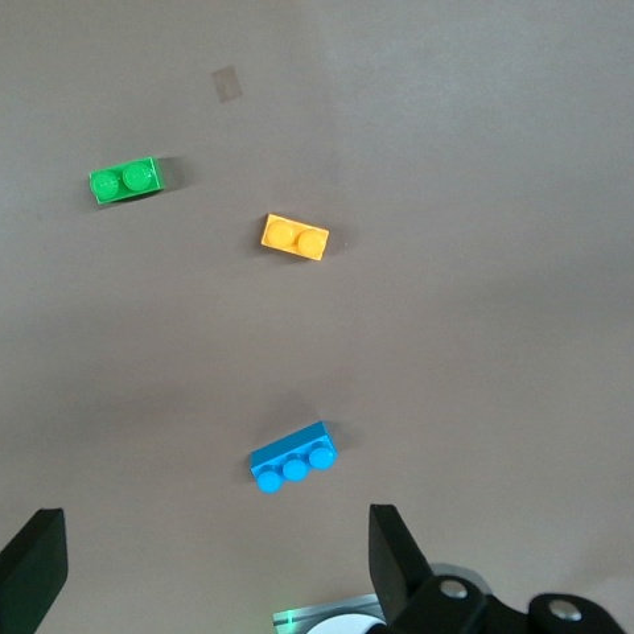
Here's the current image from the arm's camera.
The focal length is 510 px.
Which one, the yellow block @ <291, 237> or the green two-stud brick @ <132, 178>, is not the leftmost of the two?
Answer:
the yellow block
Nudge the yellow block @ <291, 237> a little rightward in the picture: are the green two-stud brick @ <132, 178> and the yellow block @ <291, 237> then closer together or further apart?
Answer:
further apart
